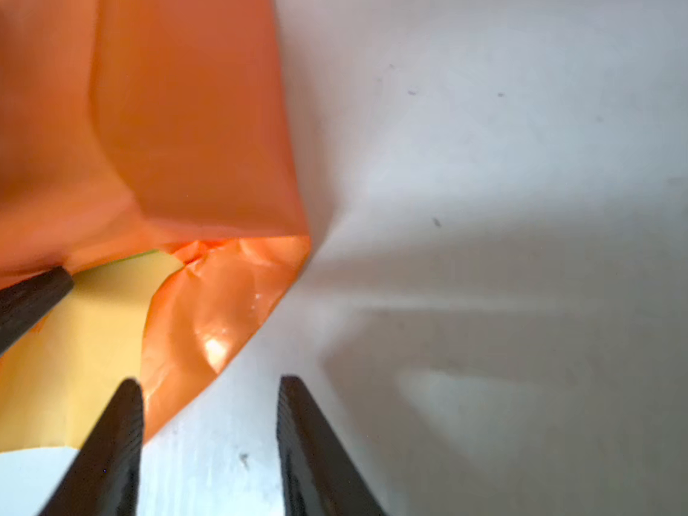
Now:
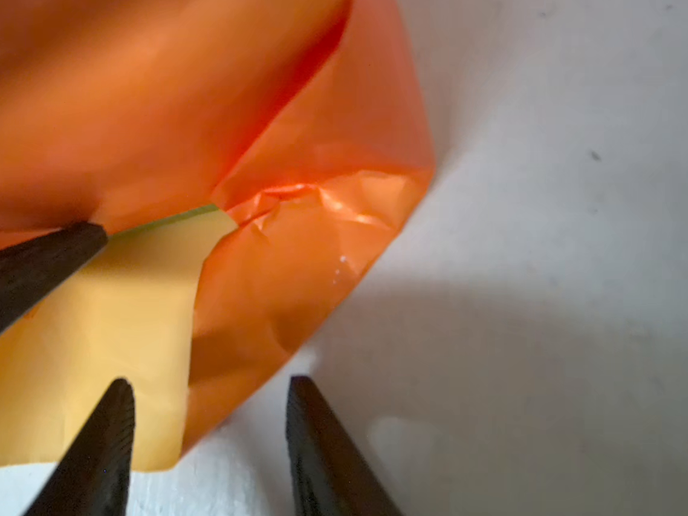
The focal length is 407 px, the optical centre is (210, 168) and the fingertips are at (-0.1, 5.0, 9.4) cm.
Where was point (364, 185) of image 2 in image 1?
[267, 241]
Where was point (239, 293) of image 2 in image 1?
[181, 320]
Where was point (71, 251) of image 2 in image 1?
[41, 299]
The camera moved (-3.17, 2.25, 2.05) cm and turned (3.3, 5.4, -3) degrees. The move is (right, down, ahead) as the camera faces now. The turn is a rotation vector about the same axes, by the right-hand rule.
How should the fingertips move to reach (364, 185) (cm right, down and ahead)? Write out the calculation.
Match in image 1: (267, 241)
Lens distortion: small
Without the rotation = (267, 241) rotated by (-3.3, -5.4, 3) degrees = (224, 267)
Disparity in x = 224 - 364 = -140 px
Pixels from centre = 224 - 210 = 14 px
Depth = (focal length * move right - pixels from centre * move ahead) / disparity = (407 * (-3.17) - 14 * 2.05) / (-140) = (-1290.19 - 28.7) / (-140) = -1318.89 / (-140) = 9.4 cm
Right of the camera = (x - centre x) * depth / focal length = (364 - 210) * 9.4 / 407 = 3.6 cm
Down from the camera = (y - centre y) * depth / focal length = (185 - 168) * 9.4 / 407 = 0.4 cm
Offset = (right, down, depth) - fingertips = (3.6, 0.4, 9.4) - (-0.1, 5.0, 9.4) = (3.7, -4.6, 0.0) cm
Would closing now pinch that exact spot? no
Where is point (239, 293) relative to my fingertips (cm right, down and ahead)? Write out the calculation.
Match in image 1: (181, 320)
Lens distortion: small
Without the rotation = (181, 320) rotated by (-3.3, -5.4, 3) degrees = (132, 347)
Disparity in x = 132 - 239 = -107 px
Pixels from centre = 132 - 210 = -78 px
Depth = (focal length * move right - pixels from centre * move ahead) / disparity = (407 * (-3.17) - (-78) * 2.05) / (-107) = (-1290.19 - (-159.9)) / (-107) = -1130.29 / (-107) = 10.6 cm
Right of the camera: about 0.7 cm
Down from the camera: about 3.1 cm
Offset = (right, down, depth) - fingertips = (0.7, 3.1, 10.6) - (-0.1, 5.0, 9.4) = (0.8, -1.9, 1.2) cm
Would closing now pinch that exact spot? no
